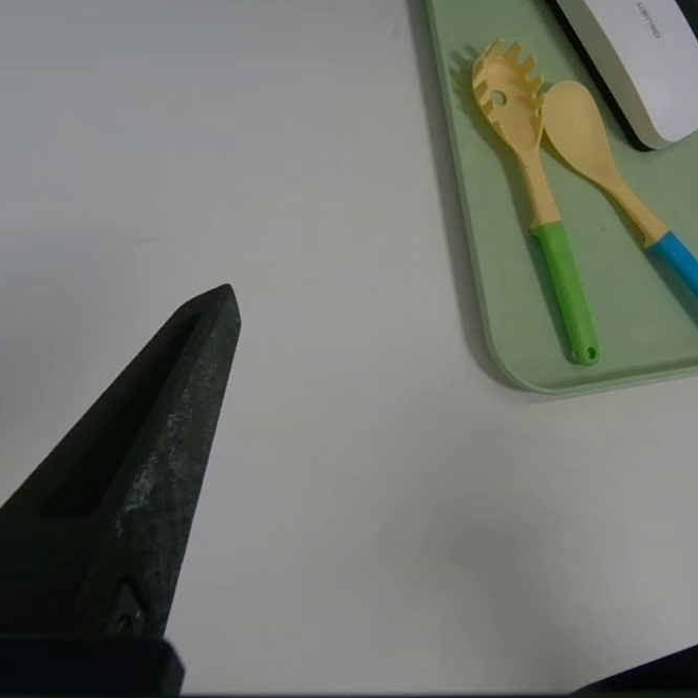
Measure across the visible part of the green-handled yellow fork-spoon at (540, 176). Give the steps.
True size ~ 14.3 cm
Edges: (492, 45), (585, 296)
Size in pixels = sqrt((585 - 492)**2 + (296 - 45)**2) = 268 px
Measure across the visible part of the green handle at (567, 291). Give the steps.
True size ~ 7.7 cm
Edges: (546, 224), (591, 364)
Size in pixels = sqrt((591 - 546)**2 + (364 - 224)**2) = 147 px
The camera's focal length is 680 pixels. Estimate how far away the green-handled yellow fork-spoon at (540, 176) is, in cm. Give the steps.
Depth = focal length * true size / size in pixels = 680 * 14.3 / 268 = 36.3 cm
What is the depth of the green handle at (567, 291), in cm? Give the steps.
Depth = focal length * true size / size in pixels = 680 * 7.7 / 147 = 35.6 cm
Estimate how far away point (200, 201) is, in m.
0.310
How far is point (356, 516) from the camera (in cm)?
30.9
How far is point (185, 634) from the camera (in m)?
0.276
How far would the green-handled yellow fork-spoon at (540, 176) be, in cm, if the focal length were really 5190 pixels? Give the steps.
Depth = focal length * true size / size in pixels = 5190 * 14.3 / 268 = 276.9 cm
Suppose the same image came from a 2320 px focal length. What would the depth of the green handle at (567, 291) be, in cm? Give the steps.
Depth = focal length * true size / size in pixels = 2320 * 7.7 / 147 = 121.5 cm
